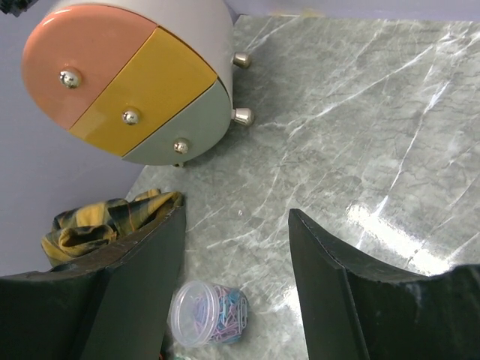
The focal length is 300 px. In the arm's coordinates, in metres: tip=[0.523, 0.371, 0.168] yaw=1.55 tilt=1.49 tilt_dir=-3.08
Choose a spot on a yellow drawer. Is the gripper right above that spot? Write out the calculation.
Yellow drawer: pixel (166, 75)
Where the gripper would land: (359, 274)
Error right in the image ≈ -0.108 m
Error up in the image ≈ 0.201 m
Image right, in the arm's axes = (cos(yaw), sin(yaw)) = (cos(1.55), sin(1.55)) = (0.021, 1.000)
Image up, in the arm's axes = (-sin(yaw), cos(yaw)) = (-1.000, 0.021)
Move = error right · image right + error up · image up = -0.108 · (0.021, 1.000) + 0.201 · (-1.000, 0.021) = (-0.203, -0.104) m
Goal = tip + move = (0.523, 0.371) + (-0.203, -0.104) = (0.320, 0.267) m
Length of the move = √((-0.203)² + (-0.104)²) = 0.228 m
Lined up (within 0.02 m)? 0.228 ≥ 0.02, so no
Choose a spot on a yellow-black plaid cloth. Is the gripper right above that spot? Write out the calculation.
Yellow-black plaid cloth: pixel (84, 229)
Where the gripper would land: (359, 274)
Error right in the image ≈ -0.367 m
Error up in the image ≈ 0.111 m
Image right, in the arm's axes = (cos(yaw), sin(yaw)) = (cos(1.55), sin(1.55)) = (0.021, 1.000)
Image up, in the arm's axes = (-sin(yaw), cos(yaw)) = (-1.000, 0.021)
Move = error right · image right + error up · image up = -0.367 · (0.021, 1.000) + 0.111 · (-1.000, 0.021) = (-0.119, -0.365) m
Goal = tip + move = (0.523, 0.371) + (-0.119, -0.365) = (0.404, 0.006) m
Length of the move = √((-0.119)² + (-0.365)²) = 0.384 m
Lined up (within 0.02 m)? 0.384 ≥ 0.02, so no
